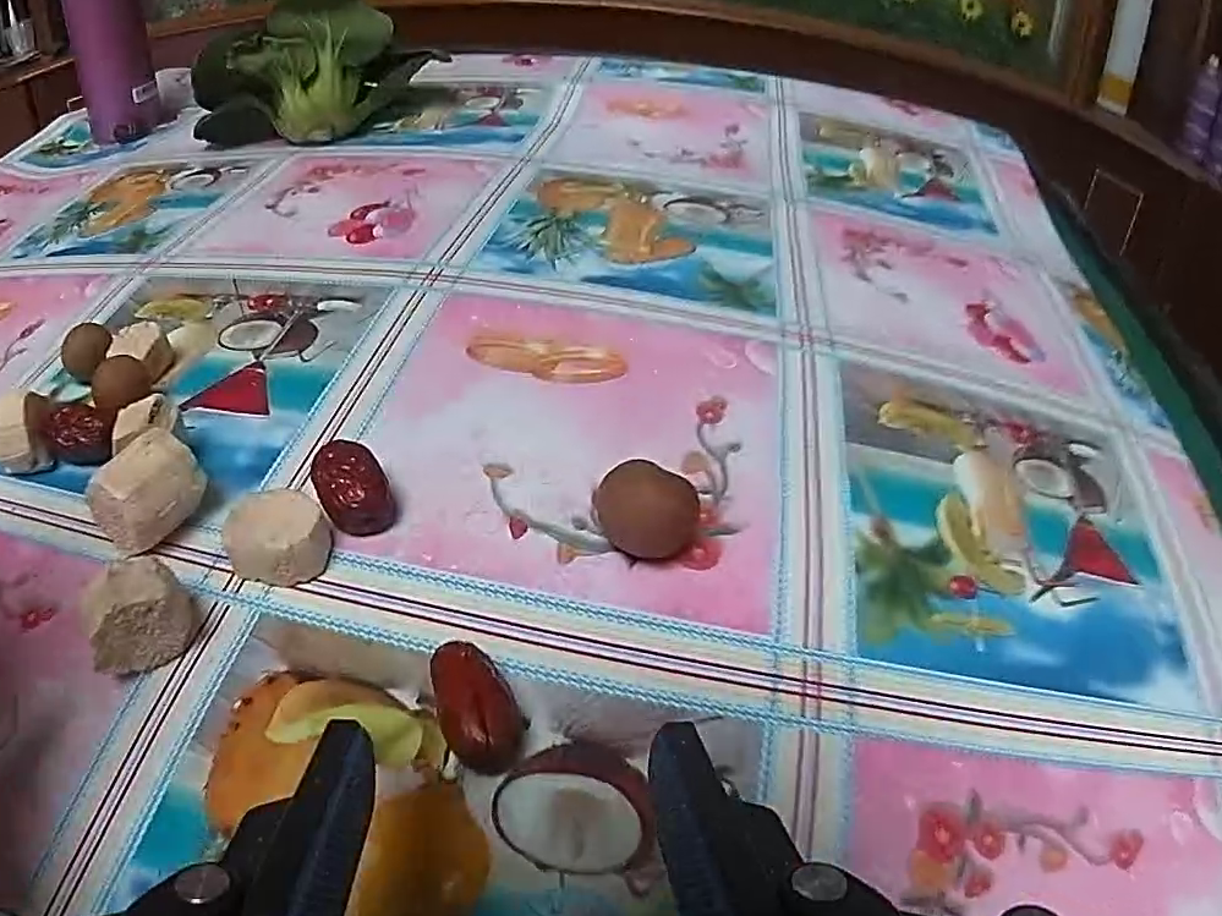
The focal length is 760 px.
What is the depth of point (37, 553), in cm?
19.3
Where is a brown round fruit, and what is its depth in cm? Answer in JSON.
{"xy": [645, 508], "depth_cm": 17.9}
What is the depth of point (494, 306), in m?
0.269
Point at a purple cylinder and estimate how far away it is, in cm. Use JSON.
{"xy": [94, 0], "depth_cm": 38.7}
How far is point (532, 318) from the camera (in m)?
0.264
